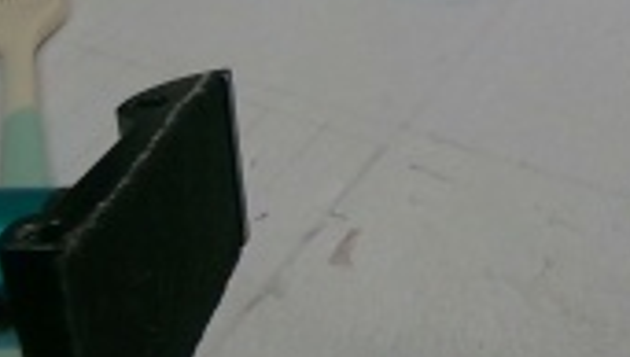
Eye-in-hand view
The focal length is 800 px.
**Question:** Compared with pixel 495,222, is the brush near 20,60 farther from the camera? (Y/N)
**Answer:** Y

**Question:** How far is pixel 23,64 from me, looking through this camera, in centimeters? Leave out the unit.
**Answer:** 27.1

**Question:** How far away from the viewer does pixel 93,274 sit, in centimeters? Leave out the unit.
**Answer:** 7.4

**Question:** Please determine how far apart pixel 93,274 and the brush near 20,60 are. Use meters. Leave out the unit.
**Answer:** 0.218

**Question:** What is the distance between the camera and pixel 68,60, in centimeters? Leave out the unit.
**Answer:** 27.4

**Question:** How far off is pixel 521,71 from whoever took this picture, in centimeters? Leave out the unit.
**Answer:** 21.3

